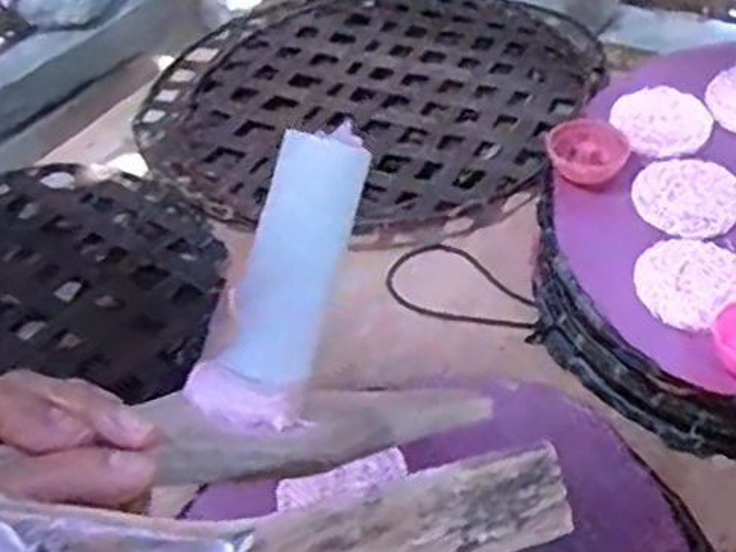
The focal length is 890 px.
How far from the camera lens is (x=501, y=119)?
2.673 feet

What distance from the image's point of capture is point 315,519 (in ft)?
0.773

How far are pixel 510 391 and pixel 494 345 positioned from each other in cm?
6.1

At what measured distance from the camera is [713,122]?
2.175ft

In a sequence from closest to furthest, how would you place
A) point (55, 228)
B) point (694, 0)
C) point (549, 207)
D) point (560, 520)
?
point (560, 520) < point (549, 207) < point (55, 228) < point (694, 0)

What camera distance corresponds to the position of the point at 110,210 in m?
0.808

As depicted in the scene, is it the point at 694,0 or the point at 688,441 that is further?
the point at 694,0

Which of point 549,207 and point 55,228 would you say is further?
point 55,228

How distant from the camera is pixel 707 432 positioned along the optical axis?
0.549 metres

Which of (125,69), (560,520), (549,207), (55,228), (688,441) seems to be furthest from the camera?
(125,69)

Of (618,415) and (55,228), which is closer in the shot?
(618,415)

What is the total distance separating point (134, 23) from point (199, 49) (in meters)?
0.366

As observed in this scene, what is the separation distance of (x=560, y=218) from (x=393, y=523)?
0.426m

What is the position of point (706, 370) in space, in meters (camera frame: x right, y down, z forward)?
(0.209, 0.059, 0.525)

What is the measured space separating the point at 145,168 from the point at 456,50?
0.315 meters

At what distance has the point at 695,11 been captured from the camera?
93.4 centimetres

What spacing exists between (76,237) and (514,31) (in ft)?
1.494

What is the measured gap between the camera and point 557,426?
0.569 metres

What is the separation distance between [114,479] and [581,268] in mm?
404

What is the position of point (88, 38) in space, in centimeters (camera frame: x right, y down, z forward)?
(-35.2, -31.2, 124.6)

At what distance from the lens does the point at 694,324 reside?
546mm

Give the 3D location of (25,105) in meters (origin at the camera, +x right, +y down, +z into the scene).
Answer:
(-0.404, -0.210, 1.183)

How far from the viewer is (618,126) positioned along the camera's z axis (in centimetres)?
65.9
